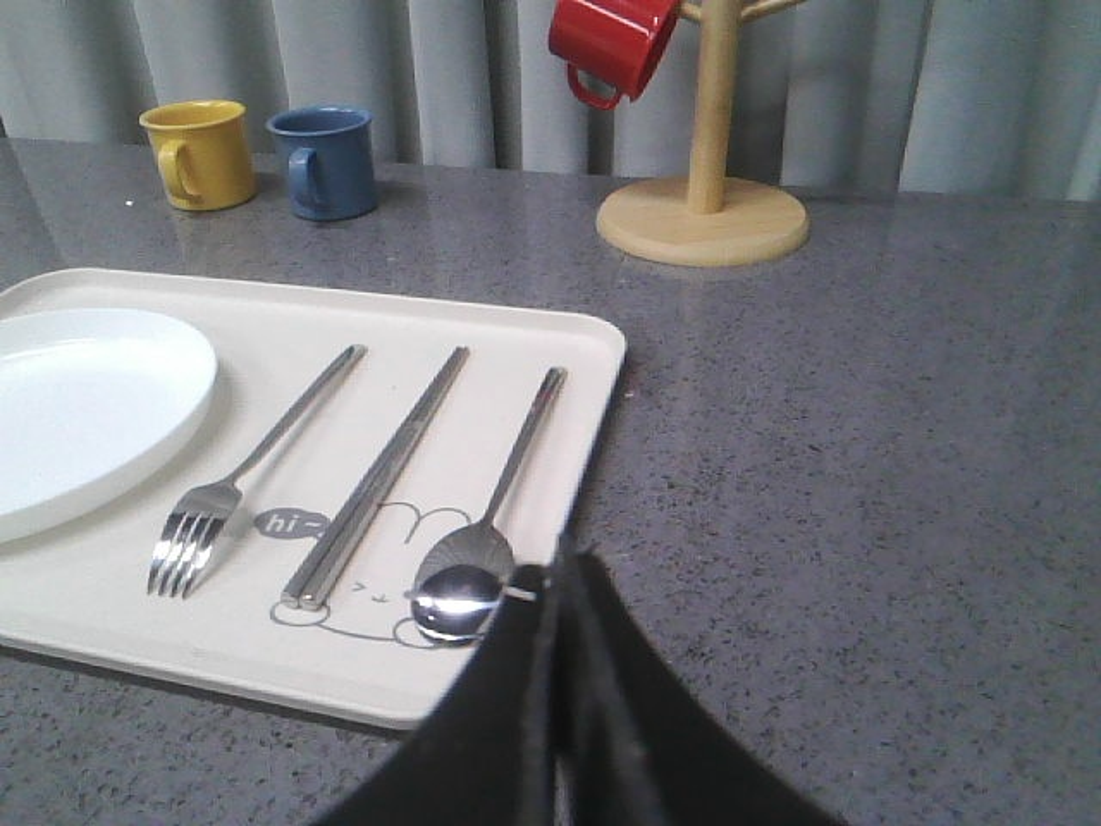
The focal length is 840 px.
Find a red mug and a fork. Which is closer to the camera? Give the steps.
Red mug: pixel (613, 42), depth ≈ 52.9 cm
Fork: pixel (200, 515), depth ≈ 33.2 cm
Compare the depths: 33.2 < 52.9
Closer to the camera: fork
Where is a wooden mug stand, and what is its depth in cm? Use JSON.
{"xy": [706, 219], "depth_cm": 59.1}
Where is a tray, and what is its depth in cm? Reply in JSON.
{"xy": [353, 661], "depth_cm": 28.9}
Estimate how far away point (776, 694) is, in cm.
27.5
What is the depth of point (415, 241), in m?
0.60
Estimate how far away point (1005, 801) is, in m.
0.24
